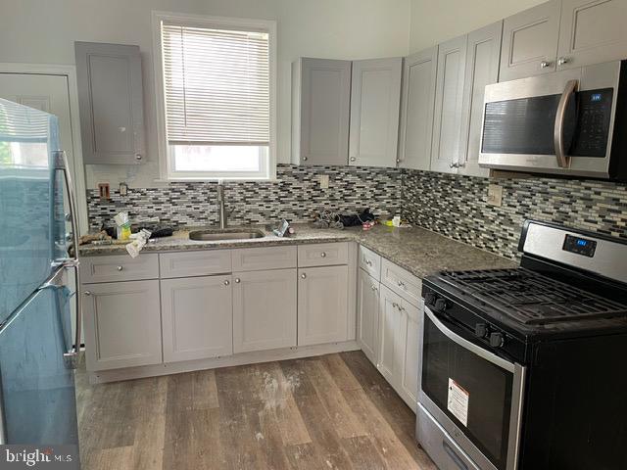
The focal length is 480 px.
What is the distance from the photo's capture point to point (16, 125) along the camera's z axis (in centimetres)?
147

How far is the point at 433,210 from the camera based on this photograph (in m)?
3.51

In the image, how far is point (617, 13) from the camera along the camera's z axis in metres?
1.67

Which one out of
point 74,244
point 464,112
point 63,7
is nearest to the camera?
point 74,244

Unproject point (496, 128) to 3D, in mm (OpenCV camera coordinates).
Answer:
(835, -486, 2178)

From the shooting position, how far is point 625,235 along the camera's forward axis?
2.02 m

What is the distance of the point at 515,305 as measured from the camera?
6.08 feet

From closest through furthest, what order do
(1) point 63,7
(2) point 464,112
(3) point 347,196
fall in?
(2) point 464,112, (1) point 63,7, (3) point 347,196

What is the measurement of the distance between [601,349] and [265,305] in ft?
6.81

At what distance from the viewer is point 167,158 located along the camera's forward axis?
346 cm

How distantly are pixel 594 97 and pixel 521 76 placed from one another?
1.68 feet

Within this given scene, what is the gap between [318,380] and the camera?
3.15 metres

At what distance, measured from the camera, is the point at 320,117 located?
3.49 m

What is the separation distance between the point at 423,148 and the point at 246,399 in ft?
6.39

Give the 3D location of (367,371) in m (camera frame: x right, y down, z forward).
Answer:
(0.37, 0.93, 3.25)

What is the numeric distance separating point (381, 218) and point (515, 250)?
1.43 meters

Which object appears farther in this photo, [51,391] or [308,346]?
[308,346]

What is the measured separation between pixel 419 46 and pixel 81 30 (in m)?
2.40

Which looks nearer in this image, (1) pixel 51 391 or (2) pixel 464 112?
(1) pixel 51 391

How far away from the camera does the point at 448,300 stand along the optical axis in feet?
6.82

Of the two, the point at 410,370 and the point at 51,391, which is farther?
the point at 410,370

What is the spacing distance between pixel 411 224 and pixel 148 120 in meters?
2.14

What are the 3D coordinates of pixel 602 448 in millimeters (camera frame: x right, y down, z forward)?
(1089, 805, 1793)
